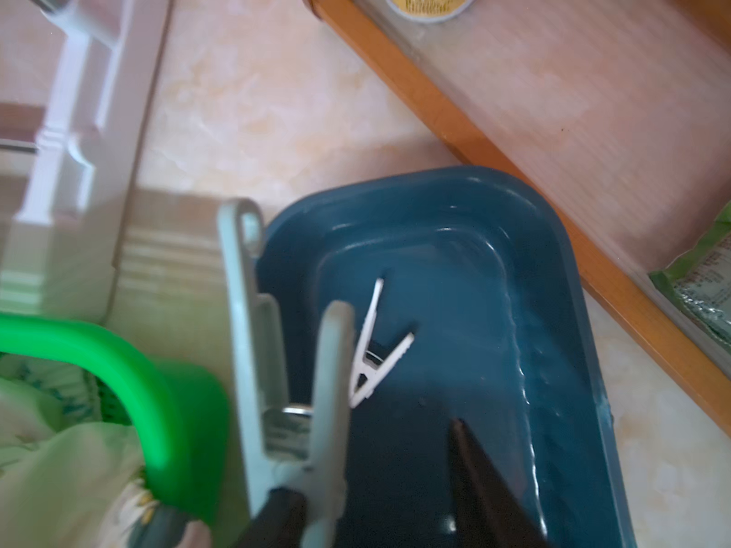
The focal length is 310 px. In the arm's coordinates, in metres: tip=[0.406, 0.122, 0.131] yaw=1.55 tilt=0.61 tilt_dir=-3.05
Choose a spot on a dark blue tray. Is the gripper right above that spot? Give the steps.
Dark blue tray: at (464, 240)
Going straight down, the gripper lands at: (400, 370)
Offset right in the image ~ 0.044 m
Offset up in the image ~ 0.083 m
Image right, in the arm's axes = (cos(yaw), sin(yaw)) = (cos(1.55), sin(1.55)) = (0.021, 1.000)
Image up, in the arm's axes = (-sin(yaw), cos(yaw)) = (-1.000, 0.021)
Move = offset right * image right + offset up * image up = 0.044 * (0.021, 1.000) + 0.083 * (-1.000, 0.021) = (-0.082, 0.046) m
Goal = tip + move = (0.406, 0.122) + (-0.082, 0.046) = (0.324, 0.168) m
Distance to move = sqrt((-0.082)**2 + 0.046**2) = 0.094 m
Lined up (within 0.02 m)? 0.094 >= 0.02, so no
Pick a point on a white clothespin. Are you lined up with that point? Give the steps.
White clothespin: at (367, 368)
Going straight down, the gripper lands at: (400, 370)
Offset right in the image ~ -0.022 m
Offset up in the image ~ 0.002 m
Image right, in the arm's axes = (cos(yaw), sin(yaw)) = (cos(1.55), sin(1.55)) = (0.021, 1.000)
Image up, in the arm's axes = (-sin(yaw), cos(yaw)) = (-1.000, 0.021)
Move = offset right * image right + offset up * image up = -0.022 * (0.021, 1.000) + 0.002 * (-1.000, 0.021) = (-0.002, -0.022) m
Goal = tip + move = (0.406, 0.122) + (-0.002, -0.022) = (0.404, 0.100) m
Distance to move = sqrt((-0.002)**2 + (-0.022)**2) = 0.022 m
Lined up (within 0.02 m)? 0.022 >= 0.02, so no
